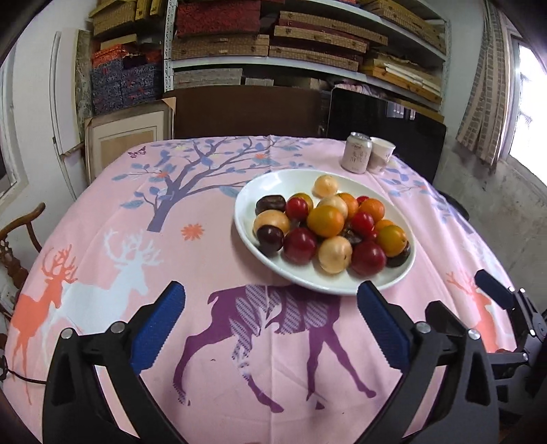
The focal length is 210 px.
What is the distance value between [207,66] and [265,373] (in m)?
1.326

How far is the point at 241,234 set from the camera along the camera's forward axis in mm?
221

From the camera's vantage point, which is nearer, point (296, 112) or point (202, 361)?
point (202, 361)

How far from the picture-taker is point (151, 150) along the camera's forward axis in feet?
1.627

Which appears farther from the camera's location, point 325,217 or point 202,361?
point 325,217

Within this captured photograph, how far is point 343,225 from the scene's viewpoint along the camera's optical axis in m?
0.220

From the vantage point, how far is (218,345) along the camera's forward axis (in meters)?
0.164

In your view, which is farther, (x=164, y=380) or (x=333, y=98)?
(x=333, y=98)

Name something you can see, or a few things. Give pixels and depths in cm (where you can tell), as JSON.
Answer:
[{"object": "dark plum", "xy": [269, 239], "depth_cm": 22.1}, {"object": "wooden chair", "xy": [16, 223]}, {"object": "white plate", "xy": [273, 184], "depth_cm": 33.7}]

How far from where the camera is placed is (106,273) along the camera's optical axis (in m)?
0.194

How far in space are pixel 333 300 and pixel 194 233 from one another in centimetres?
19.4

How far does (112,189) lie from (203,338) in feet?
1.157

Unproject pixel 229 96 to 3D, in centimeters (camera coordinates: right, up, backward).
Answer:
(-21.7, 69.3, -96.8)

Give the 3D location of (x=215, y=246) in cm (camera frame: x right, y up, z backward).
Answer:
(-6.8, -2.7, -25.6)

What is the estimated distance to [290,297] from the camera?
0.209 metres

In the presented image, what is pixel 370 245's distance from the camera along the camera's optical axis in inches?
8.37

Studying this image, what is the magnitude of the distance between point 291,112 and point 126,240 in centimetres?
109.0

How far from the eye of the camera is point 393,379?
0.441ft
